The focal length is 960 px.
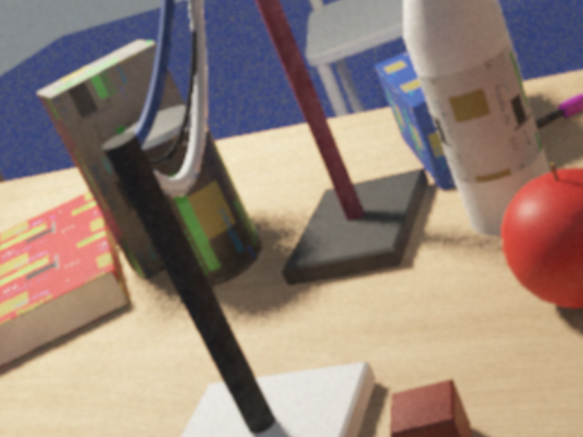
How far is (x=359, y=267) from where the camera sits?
64.0 cm

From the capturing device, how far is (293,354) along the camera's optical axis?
0.589 metres

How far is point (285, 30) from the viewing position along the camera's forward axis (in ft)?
2.053

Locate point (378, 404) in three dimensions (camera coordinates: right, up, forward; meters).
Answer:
(0.046, -0.099, 0.513)

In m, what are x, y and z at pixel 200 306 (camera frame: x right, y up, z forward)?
(-0.044, -0.043, 0.473)

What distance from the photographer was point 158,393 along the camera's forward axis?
61.1 cm

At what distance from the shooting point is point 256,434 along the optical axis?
50.7 centimetres

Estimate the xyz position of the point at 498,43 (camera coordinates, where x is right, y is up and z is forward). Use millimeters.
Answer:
(124, 104, 567)

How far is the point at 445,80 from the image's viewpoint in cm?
57.2

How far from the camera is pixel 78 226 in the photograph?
2.759 feet

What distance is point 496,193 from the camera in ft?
1.970

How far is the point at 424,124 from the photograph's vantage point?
0.680 m
